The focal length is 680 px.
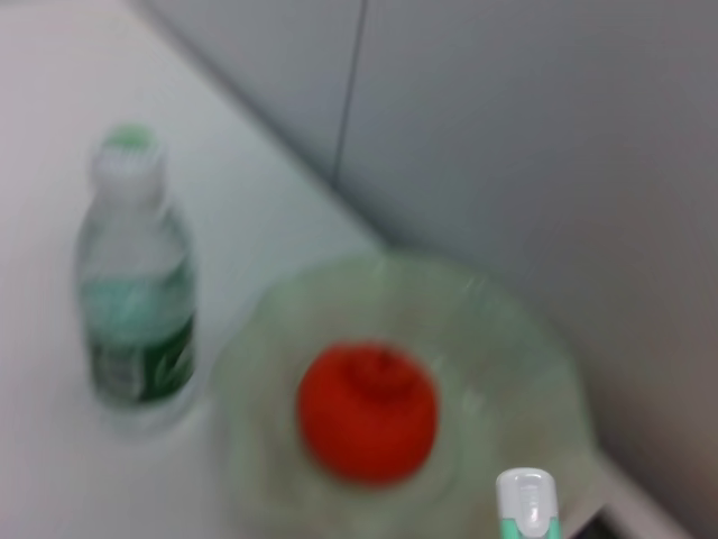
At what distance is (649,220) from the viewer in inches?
15.32

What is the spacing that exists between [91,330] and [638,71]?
31.2 cm

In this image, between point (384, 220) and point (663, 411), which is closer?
point (663, 411)

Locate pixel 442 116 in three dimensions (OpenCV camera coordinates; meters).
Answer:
(0.053, -0.107, 0.472)

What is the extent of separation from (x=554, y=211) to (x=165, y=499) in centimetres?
29.2

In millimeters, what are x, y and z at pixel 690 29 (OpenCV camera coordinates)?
(158, -117, 334)

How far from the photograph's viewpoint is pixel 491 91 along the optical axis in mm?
434

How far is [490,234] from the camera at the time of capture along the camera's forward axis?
1.578ft

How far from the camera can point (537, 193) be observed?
438 millimetres

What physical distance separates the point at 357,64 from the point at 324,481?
0.30m

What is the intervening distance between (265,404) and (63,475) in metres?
0.12

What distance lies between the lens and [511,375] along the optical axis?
1.449 feet

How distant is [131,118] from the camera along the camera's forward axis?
2.162 feet

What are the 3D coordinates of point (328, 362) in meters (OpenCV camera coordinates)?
(-0.023, 0.056, 0.413)

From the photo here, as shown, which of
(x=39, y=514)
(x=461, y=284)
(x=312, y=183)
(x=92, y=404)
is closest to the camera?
(x=39, y=514)

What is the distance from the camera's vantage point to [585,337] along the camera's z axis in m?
0.46

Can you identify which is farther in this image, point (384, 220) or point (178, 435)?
point (384, 220)

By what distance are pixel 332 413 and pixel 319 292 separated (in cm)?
9.5

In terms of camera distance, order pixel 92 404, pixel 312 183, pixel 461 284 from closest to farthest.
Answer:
pixel 92 404 → pixel 461 284 → pixel 312 183

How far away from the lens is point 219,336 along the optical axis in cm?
48.5

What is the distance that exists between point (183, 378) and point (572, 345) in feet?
0.84

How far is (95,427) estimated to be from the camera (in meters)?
0.42

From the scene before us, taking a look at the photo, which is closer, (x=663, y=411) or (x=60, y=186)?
(x=663, y=411)
